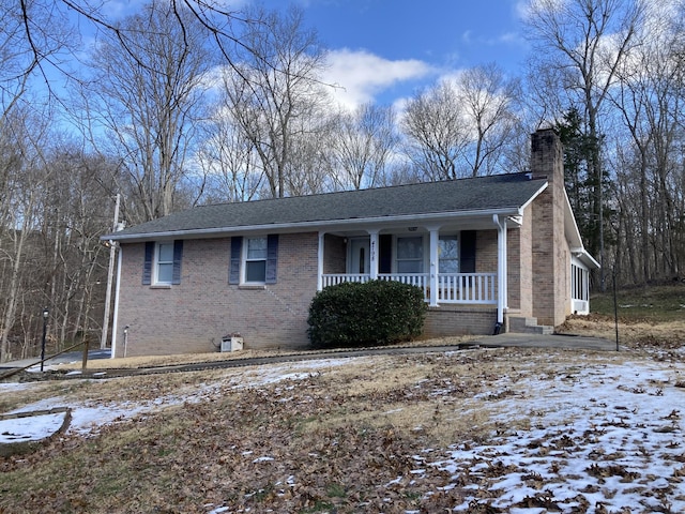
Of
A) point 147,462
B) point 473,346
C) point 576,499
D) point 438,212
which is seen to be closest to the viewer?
point 576,499

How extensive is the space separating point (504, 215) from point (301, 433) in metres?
8.65

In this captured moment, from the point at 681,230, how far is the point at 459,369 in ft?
89.4

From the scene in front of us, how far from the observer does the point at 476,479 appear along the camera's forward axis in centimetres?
366

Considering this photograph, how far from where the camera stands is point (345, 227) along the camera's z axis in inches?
566

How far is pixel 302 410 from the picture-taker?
643cm

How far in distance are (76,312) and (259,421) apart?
3064 cm

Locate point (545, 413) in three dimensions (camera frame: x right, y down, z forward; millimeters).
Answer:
(1951, 1508, 4980)

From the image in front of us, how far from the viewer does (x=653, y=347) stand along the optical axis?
32.1ft

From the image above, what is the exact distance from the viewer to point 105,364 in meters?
14.9

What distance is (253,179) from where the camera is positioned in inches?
1415

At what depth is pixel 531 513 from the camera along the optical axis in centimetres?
305

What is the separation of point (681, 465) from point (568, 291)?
55.2 feet

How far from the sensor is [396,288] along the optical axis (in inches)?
497

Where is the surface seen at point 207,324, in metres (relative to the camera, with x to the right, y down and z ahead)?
(-4.16, 2.09, 15.91)

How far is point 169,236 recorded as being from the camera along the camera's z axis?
1644 cm

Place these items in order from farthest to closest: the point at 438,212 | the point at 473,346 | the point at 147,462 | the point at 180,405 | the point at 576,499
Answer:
the point at 438,212, the point at 473,346, the point at 180,405, the point at 147,462, the point at 576,499

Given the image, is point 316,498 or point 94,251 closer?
point 316,498

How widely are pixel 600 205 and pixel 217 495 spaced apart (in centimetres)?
3009

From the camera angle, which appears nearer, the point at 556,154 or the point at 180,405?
the point at 180,405

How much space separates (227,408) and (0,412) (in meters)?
4.41

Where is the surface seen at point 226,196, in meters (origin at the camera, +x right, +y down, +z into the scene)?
(-8.26, -4.30, 36.84)

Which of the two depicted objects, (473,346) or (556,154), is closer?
(473,346)
